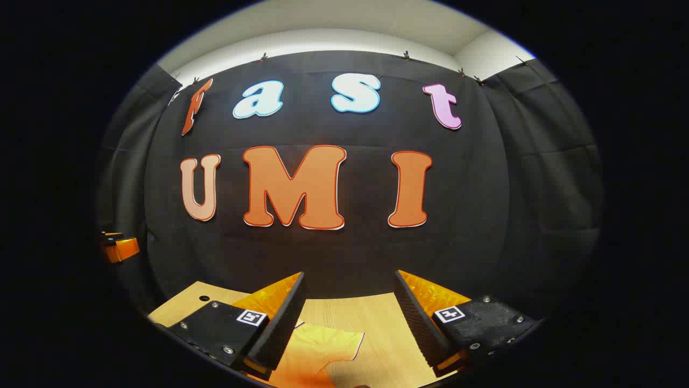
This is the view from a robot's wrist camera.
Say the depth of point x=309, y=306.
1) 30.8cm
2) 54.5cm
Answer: 2)
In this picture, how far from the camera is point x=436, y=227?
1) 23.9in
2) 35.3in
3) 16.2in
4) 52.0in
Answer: 1)
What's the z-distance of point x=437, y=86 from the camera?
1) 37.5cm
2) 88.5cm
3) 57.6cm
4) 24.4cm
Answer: 3)
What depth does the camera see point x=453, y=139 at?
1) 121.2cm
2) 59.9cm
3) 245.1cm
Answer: 2)
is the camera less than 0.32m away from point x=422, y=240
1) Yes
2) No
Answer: 2)
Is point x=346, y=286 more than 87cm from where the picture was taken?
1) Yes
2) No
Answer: 2)
